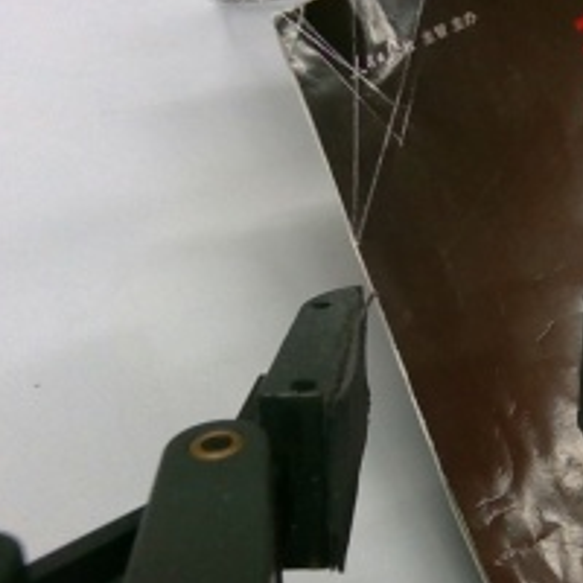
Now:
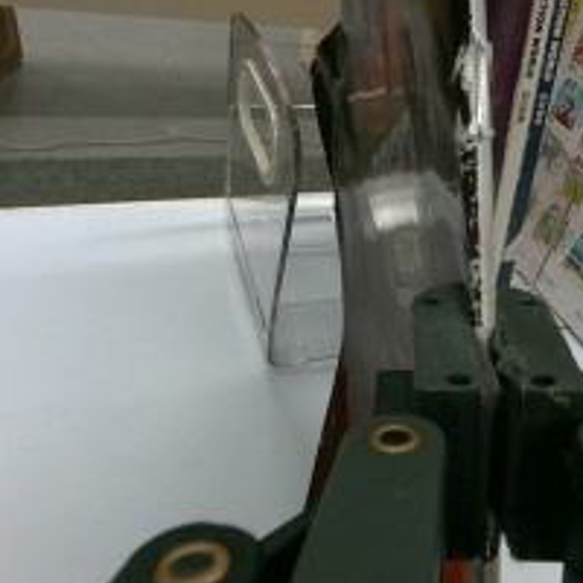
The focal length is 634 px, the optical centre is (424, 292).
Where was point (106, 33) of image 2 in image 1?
out of view
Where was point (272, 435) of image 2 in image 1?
[232, 82]
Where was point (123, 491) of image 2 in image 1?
[21, 139]
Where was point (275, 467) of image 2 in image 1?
[238, 118]
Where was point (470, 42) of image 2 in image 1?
moved
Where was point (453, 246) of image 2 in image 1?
moved
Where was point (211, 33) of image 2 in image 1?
out of view
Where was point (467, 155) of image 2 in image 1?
moved
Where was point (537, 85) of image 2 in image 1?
out of view
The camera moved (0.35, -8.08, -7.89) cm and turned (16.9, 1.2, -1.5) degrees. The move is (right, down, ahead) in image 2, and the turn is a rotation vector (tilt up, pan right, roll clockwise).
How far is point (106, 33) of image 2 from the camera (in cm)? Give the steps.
Same point in image 1: out of view, so can't triangulate
Depth ≈ 201.9 cm
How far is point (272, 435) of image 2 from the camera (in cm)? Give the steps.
Same point in image 1: (232, 82)
Lens distortion: small
With the camera's turn undone = (232, 82) rotated by (-16.9, -1.2, 1.5) degrees = (231, 271)
Disparity in y = 271 − 435 = -164 px
Pixels from centre = 271 − 292 = -21 px
Depth = (focal length × move down − pixels from centre × move ahead) / disparity = (634 × (-8.08) − (-21) × (-7.89)) / (-164) = (-5122.72 − 165.69) / (-164) = -5288.41 / (-164) = 32.2 cm
